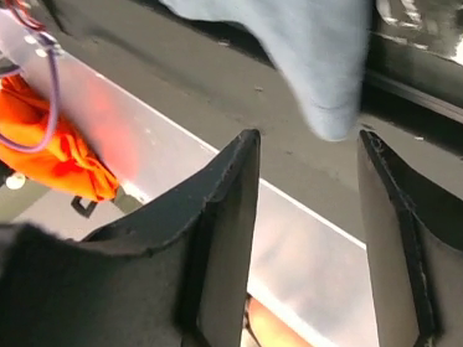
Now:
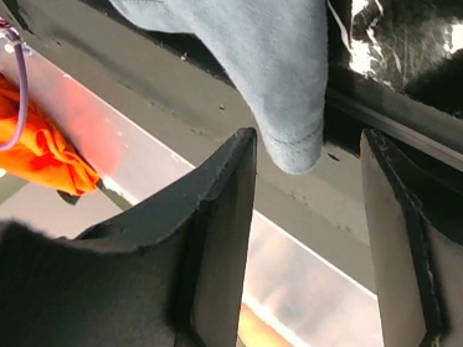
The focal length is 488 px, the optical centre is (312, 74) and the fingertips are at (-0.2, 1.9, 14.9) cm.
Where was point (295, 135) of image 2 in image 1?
[336, 101]
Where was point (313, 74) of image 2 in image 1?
[356, 41]
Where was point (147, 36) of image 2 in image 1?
[189, 26]
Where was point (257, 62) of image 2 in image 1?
[305, 32]
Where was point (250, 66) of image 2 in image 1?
[298, 36]
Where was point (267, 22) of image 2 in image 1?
out of view
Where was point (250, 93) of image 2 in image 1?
[296, 64]
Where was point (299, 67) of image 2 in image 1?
[344, 34]
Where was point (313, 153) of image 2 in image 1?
[350, 120]
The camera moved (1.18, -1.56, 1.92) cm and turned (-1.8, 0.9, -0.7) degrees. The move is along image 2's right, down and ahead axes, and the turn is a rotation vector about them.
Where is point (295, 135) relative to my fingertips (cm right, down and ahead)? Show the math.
Same point in image 1: (336, 101)
Lens distortion: small
Without the rotation = (336, 101) rotated by (1.8, -0.9, 0.7) degrees = (328, 86)
Parallax in y = 86 − 135 = -49 px
Pixels from centre = 86 − 74 = 12 px
Depth = (focal length × move down − pixels from centre × move ahead) ÷ parallax = (488 × (-1.56) − 12 × 1.92) ÷ (-49) = (-761.28 − 23.04) ÷ (-49) = -784.32 ÷ (-49) = 16.0 cm
Right of the camera = (x − centre x) × depth ÷ focal length = (295 − 312) × 16.0 ÷ 488 = -0.6 cm
Down from the camera = (y − centre y) × depth ÷ focal length = (135 − 74) × 16.0 ÷ 488 = 2.0 cm
Offset = (right, down, depth) − fingertips = (-0.6, 2.0, 16.0) − (-0.2, 1.9, 14.9) = (-0.4, 0.1, 1.1) cm
Between the fingers? maybe
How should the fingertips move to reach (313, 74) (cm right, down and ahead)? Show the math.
Same point in image 1: (356, 41)
Lens distortion: small
Without the rotation = (356, 41) rotated by (1.8, -0.9, 0.7) degrees = (349, 26)
Parallax in y = 26 − 74 = -48 px
Pixels from centre = 26 − 74 = -48 px
Depth = (focal length × move down − pixels from centre × move ahead) ÷ parallax = (488 × (-1.56) − (-48) × 1.92) ÷ (-48) = (-761.28 − (-92.16)) ÷ (-48) = -669.12 ÷ (-48) = 13.9 cm
Right of the camera = (x − centre x) × depth ÷ focal length = (313 − 312) × 13.9 ÷ 488 = 0.0 cm
Down from the camera = (y − centre y) × depth ÷ focal length = (74 − 74) × 13.9 ÷ 488 = 0.0 cm
Offset = (right, down, depth) − fingertips = (0.0, 0.0, 13.9) − (-0.2, 1.9, 14.9) = (0.2, -1.9, -1.0) cm
Between the fingers? no
